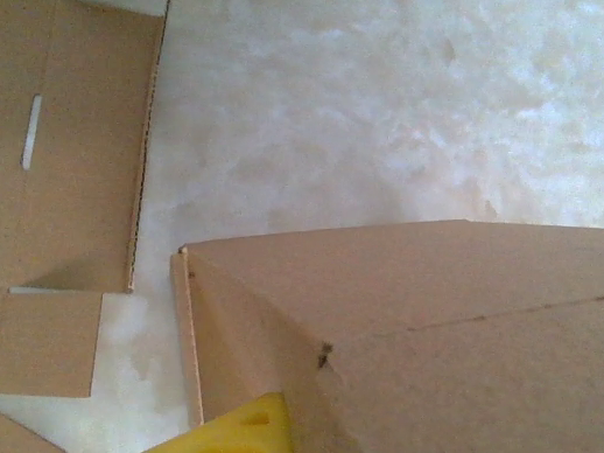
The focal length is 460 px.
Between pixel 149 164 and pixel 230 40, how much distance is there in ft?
0.288

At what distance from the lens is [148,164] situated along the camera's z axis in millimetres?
241

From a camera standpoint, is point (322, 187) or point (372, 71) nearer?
point (322, 187)

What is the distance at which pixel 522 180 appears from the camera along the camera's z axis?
320 mm

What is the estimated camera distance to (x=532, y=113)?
333 millimetres

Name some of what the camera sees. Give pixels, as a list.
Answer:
- paper box (456,353)

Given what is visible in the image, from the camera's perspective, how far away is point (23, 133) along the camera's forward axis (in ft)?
0.730

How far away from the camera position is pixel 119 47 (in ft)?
0.802

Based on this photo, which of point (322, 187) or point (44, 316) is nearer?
point (44, 316)

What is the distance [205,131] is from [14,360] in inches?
5.73

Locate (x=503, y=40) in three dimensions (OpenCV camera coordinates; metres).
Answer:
(0.144, -0.133, 0.336)

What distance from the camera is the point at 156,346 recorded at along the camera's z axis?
0.741 feet

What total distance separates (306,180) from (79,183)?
0.120 meters

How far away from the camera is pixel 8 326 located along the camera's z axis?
20.3cm

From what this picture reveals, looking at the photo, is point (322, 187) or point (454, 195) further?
point (454, 195)

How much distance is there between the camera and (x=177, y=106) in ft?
0.824

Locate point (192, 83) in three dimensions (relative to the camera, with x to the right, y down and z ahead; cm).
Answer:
(-6.0, -7.9, 25.6)

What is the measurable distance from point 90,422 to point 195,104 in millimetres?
171
